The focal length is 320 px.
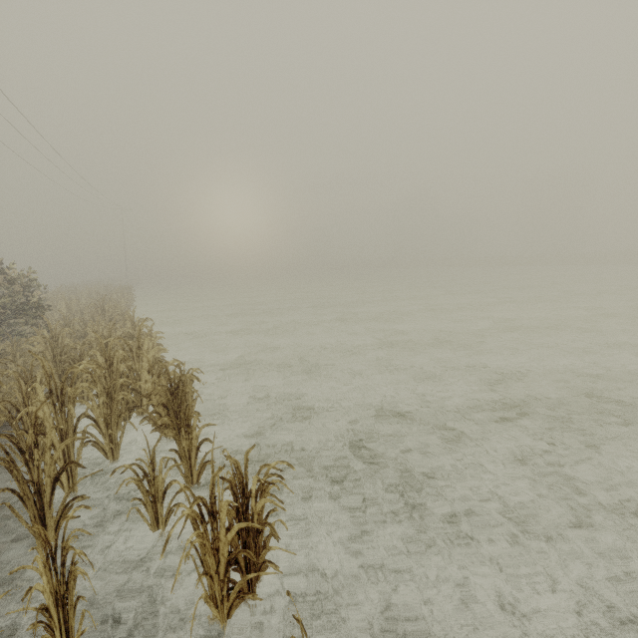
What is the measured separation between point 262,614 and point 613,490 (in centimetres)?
458

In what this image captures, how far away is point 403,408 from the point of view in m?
6.70

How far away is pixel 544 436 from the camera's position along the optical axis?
5.47 meters

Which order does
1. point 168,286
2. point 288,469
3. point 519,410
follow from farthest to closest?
point 168,286 → point 519,410 → point 288,469

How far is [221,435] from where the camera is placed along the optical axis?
19.7 ft

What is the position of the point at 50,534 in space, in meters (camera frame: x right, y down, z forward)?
(-3.03, 2.43, 3.60)

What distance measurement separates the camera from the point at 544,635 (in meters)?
2.67

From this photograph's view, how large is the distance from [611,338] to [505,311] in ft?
18.6

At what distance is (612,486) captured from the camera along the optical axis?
14.0 ft

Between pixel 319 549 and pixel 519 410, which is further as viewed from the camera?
pixel 519 410

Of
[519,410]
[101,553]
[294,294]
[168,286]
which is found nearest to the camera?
[101,553]

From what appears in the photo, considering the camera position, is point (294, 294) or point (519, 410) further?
point (294, 294)

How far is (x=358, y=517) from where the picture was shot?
3.95 meters

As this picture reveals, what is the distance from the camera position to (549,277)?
32781 millimetres

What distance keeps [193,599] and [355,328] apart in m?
11.8

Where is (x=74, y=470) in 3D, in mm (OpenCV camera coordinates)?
(-3338, 2060, 4352)

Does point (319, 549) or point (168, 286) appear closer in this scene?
point (319, 549)

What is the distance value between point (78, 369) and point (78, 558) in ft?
7.54

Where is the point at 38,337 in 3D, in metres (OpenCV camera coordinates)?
(-6.73, 0.44, 7.65)

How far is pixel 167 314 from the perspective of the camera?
21.5 metres

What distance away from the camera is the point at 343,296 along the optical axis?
25828mm

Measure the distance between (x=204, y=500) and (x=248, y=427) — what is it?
154 inches
